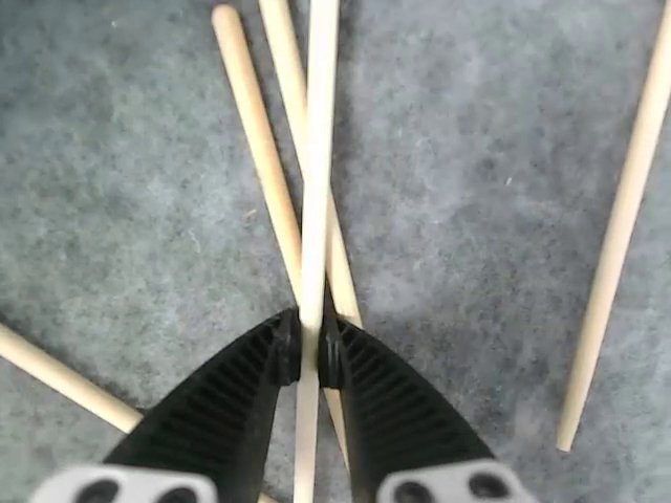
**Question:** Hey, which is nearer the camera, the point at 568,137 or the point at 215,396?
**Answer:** point at 215,396

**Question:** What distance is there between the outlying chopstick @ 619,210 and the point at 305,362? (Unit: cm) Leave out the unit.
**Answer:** 9.3

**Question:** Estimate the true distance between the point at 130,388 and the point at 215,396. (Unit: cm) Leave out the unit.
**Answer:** 4.6

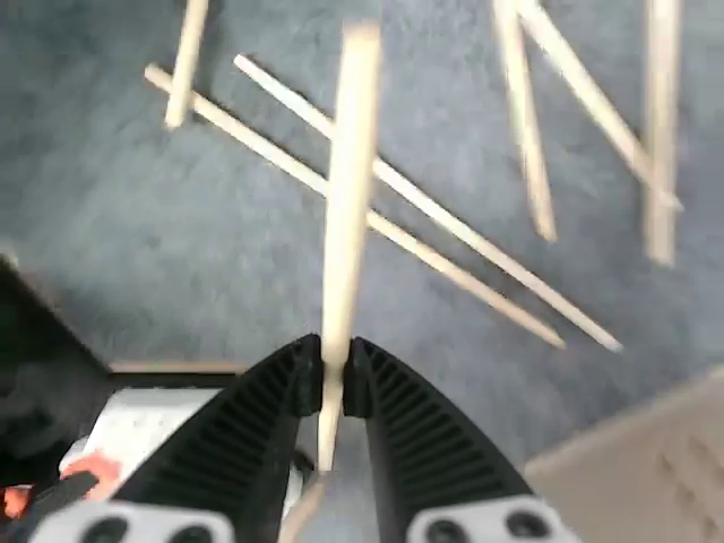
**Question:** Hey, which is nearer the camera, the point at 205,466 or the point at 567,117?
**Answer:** point at 205,466

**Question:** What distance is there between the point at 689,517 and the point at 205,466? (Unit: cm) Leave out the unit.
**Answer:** 19.2

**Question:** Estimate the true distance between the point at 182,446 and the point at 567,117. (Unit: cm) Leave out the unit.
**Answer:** 16.3

